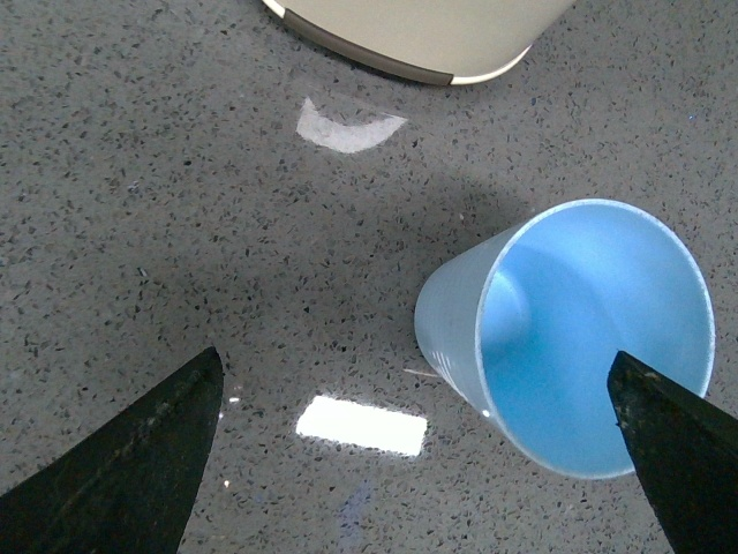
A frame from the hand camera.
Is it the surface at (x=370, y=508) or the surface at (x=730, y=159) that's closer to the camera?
Of the surface at (x=370, y=508) and the surface at (x=730, y=159), the lower depth value goes to the surface at (x=370, y=508).
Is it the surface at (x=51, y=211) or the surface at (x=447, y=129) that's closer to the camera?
Of the surface at (x=51, y=211) and the surface at (x=447, y=129), the lower depth value goes to the surface at (x=51, y=211).
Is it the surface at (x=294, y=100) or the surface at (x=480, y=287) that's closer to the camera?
Of the surface at (x=294, y=100) and the surface at (x=480, y=287), the lower depth value goes to the surface at (x=480, y=287).
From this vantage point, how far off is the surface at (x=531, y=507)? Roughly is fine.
The scene depth at the surface at (x=531, y=507) is 21 cm.
